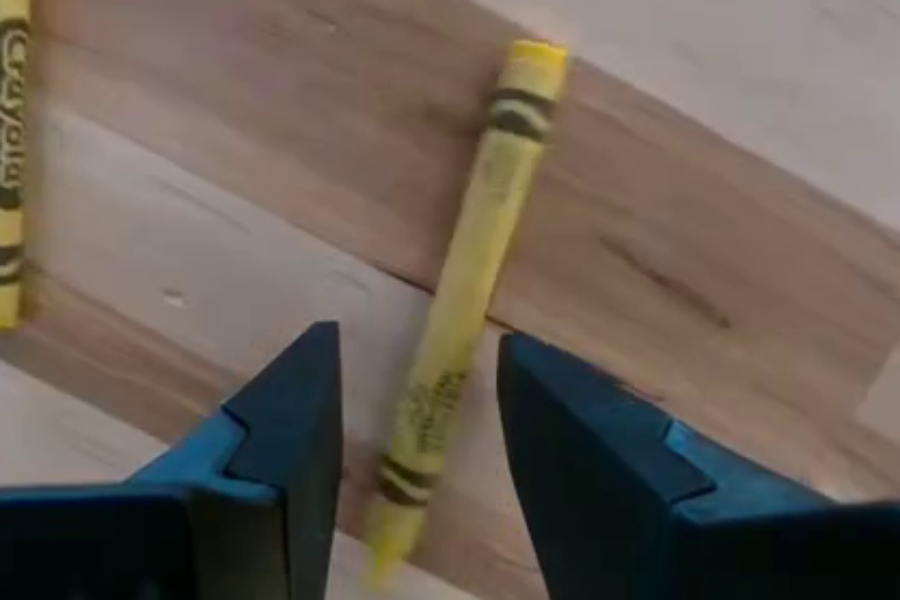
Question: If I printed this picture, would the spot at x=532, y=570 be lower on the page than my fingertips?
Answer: Yes

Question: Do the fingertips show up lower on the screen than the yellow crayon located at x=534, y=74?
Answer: Yes

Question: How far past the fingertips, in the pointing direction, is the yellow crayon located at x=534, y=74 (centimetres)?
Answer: 1.0 cm

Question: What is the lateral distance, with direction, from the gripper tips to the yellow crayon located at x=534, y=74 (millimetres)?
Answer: Right by 14 mm

